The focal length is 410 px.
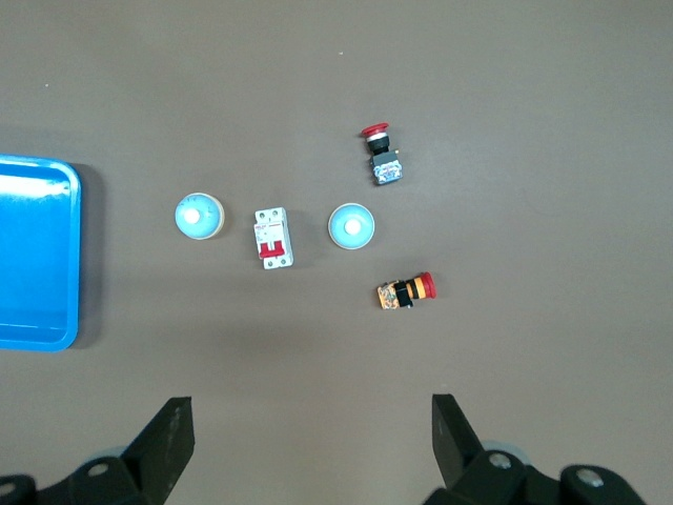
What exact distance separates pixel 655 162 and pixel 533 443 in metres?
0.445

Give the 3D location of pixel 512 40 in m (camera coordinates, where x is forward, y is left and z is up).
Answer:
(0.553, -0.238, 0.293)

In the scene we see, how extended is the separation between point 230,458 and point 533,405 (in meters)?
0.461

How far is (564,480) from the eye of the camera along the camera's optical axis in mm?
97

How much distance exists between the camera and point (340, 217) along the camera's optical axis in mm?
545

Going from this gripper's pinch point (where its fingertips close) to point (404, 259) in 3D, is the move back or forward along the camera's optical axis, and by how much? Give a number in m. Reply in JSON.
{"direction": "forward", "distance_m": 0.417}

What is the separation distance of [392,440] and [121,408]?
0.407 meters

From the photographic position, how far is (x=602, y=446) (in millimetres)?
611

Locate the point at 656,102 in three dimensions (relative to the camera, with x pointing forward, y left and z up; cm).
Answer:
(56.2, -44.3, 21.1)

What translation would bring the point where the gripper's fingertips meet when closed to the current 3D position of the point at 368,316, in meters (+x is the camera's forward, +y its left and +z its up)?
(0.425, -0.054, -0.030)

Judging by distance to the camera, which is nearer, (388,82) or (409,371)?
(388,82)

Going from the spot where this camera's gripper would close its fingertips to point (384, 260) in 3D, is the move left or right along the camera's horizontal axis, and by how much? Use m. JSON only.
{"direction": "right", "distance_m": 0.075}

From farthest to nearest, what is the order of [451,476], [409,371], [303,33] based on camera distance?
[409,371], [303,33], [451,476]

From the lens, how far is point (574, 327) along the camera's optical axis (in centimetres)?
59.2

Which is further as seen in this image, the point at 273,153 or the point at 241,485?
the point at 241,485

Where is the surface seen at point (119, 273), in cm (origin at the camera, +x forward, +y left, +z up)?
(58.0, 31.5, -2.7)

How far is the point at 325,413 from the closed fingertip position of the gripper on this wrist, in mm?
473

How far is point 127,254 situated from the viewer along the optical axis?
0.577 m

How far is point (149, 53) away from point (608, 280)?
0.722 metres

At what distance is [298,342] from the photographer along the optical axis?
591 millimetres

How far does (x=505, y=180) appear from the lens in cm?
57.1

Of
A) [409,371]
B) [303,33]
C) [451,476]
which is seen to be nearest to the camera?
[451,476]

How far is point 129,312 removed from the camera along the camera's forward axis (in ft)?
1.921

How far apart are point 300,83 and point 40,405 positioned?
0.604 m

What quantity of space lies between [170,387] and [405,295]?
0.369 m

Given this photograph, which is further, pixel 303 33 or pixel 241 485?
pixel 241 485

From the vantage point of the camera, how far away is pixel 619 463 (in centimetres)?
61.3
